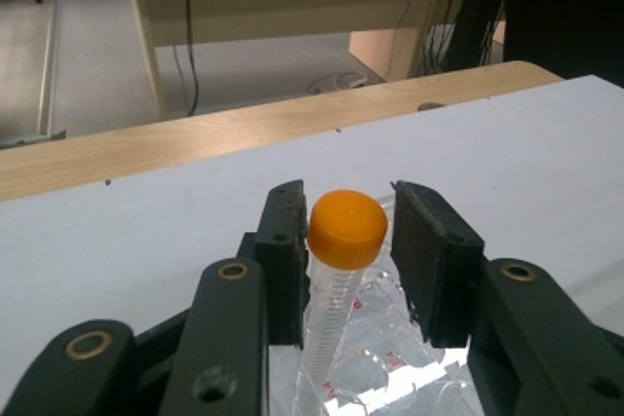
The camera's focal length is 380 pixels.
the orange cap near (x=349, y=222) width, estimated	0.7 inches
